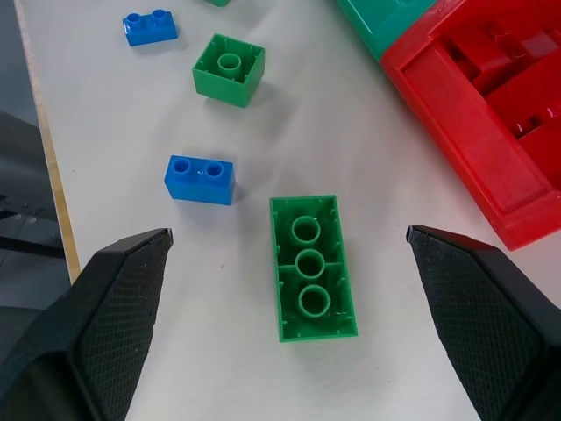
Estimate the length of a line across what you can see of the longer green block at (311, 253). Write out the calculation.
Real size ≈ 6.6 cm
Endpoints: (307, 197), (318, 339)
Size in the image = √((318 − 307)² + (339 − 197)²) = 142 px
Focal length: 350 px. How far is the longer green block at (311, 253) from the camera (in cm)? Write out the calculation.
Depth = focal length × real size / size in the image = 350 × 6.6 / 142 = 16.3 cm
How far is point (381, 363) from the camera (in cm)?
15.5
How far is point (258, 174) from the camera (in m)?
0.196
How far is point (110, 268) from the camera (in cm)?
7.1
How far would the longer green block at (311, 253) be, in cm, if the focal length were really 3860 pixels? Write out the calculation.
Depth = focal length × real size / size in the image = 3860 × 6.6 / 142 = 179.4 cm
